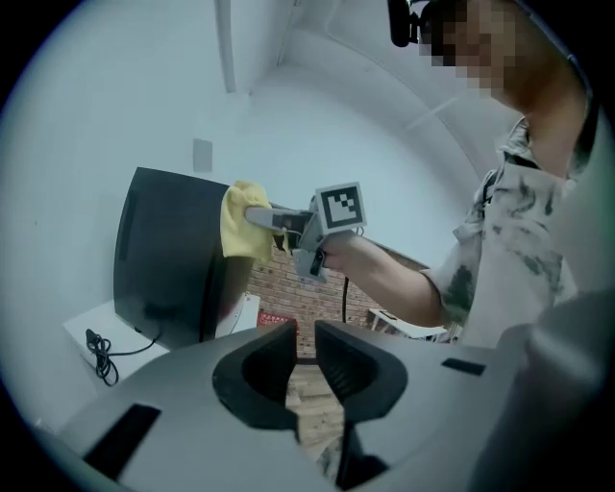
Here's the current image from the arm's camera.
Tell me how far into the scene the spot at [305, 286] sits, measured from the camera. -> 4.3 ft.
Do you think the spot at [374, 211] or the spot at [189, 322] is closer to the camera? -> The spot at [189, 322].
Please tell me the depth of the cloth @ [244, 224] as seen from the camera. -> 0.7 ft.
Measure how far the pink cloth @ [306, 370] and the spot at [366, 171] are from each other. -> I can't answer that: there isn't a pink cloth in the photo.
